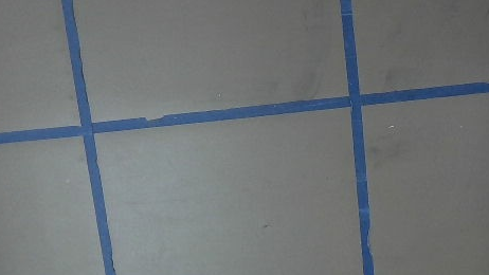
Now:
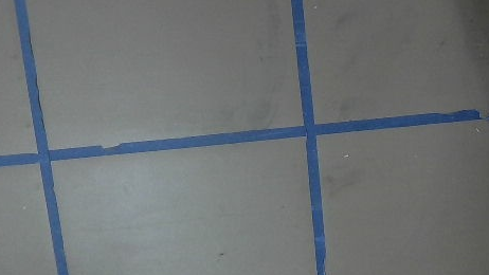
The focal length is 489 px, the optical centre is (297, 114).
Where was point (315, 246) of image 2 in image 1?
[360, 218]
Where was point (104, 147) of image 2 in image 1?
[147, 119]
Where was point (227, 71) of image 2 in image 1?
[271, 41]
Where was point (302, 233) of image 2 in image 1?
[346, 204]
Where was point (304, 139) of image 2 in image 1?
[349, 109]
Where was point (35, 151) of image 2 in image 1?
[78, 124]
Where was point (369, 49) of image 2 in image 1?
[416, 17]
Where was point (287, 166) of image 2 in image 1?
[332, 137]
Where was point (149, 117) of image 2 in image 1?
[193, 89]
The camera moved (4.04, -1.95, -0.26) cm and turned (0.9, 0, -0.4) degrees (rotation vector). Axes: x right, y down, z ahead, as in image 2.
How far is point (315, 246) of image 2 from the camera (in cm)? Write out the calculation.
Same point in image 1: (360, 218)
Lens distortion: small
Without the rotation = (360, 218) rotated by (-0.9, 0, 0.4) degrees = (359, 226)
Shift in x = 359 − 315 = 44 px
Pixels from centre = 359 − 297 = 62 px
Depth = (focal length × move right − pixels from centre × move ahead) / shift = (489 × 4.04 − 62 × (-0.26)) / 44 = (1975.56 − (-16.12)) / 44 = 1991.68 / 44 = 45.3 cm
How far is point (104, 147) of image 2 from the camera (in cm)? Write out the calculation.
Same point in image 1: (147, 119)
Lens distortion: small
Without the rotation = (147, 119) rotated by (-0.9, 0, 0.4) degrees = (147, 126)
Shift in x = 147 − 104 = 43 px
Pixels from centre = 147 − 297 = -150 px
Depth = (focal length × move right − pixels from centre × move ahead) / shift = (489 × 4.04 − (-150) × (-0.26)) / 43 = (1975.56 − 39) / 43 = 1936.56 / 43 = 45.0 cm
